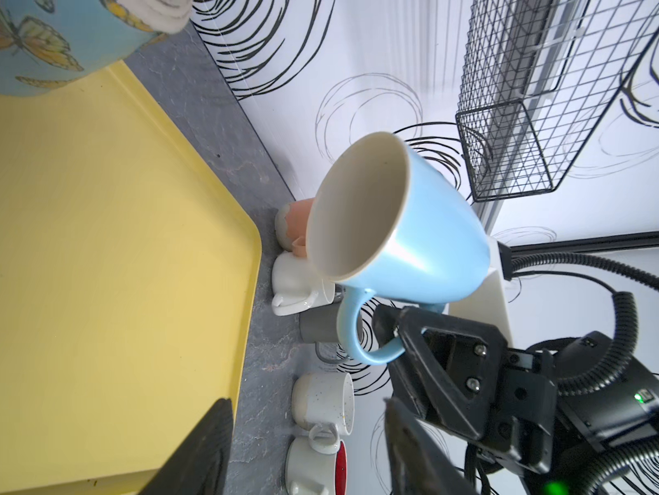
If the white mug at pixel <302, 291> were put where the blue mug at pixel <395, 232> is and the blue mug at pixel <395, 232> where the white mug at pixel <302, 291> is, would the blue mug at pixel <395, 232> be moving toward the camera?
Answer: no
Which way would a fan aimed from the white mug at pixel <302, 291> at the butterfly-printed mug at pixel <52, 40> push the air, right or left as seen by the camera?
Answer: left
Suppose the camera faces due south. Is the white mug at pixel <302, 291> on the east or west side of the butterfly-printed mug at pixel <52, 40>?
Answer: west
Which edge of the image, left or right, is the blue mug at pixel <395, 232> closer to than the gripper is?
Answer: right
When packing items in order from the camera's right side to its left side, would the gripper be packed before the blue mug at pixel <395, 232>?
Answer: no
